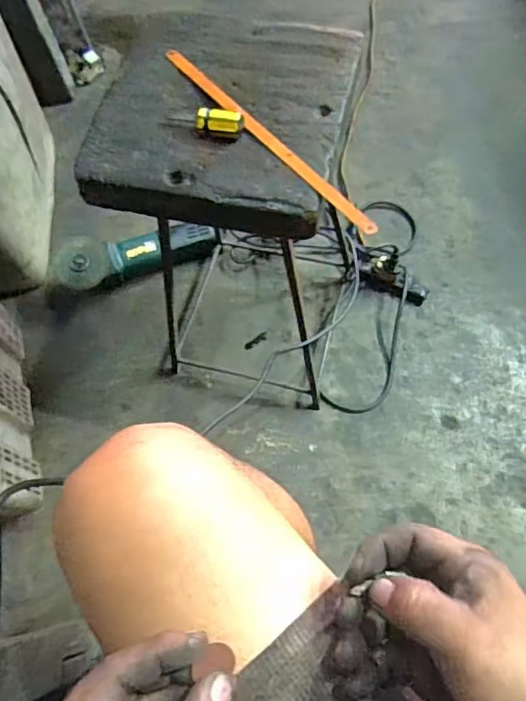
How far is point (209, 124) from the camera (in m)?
0.529
